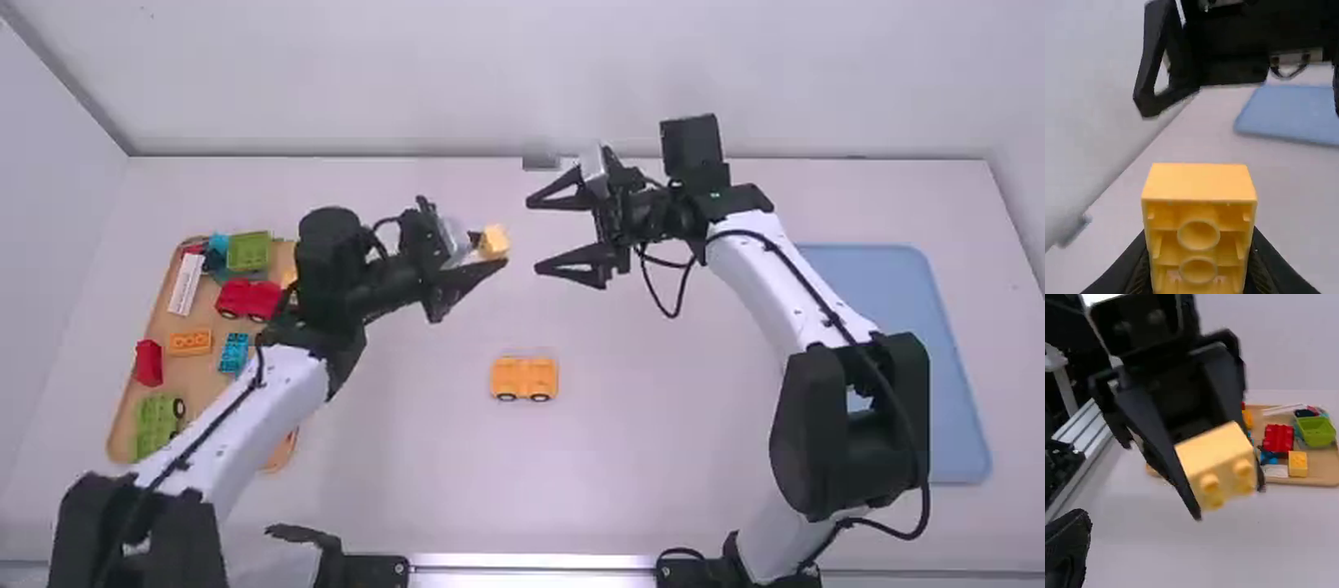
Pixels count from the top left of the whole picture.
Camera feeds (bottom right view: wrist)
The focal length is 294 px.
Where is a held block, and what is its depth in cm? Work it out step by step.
Location: (1217, 462)
Edge pixels: (1188, 480), (1254, 452)
Size in pixels = sqrt((1254 - 1188)^2 + (480 - 452)^2) = 72 px
True size: about 3.1 cm
Distance from the camera = focal length * true size / size in pixels = 294 * 3.1 / 72 = 12.7 cm
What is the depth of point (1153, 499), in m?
0.512
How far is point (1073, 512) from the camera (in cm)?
8.8
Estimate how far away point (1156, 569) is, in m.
0.399
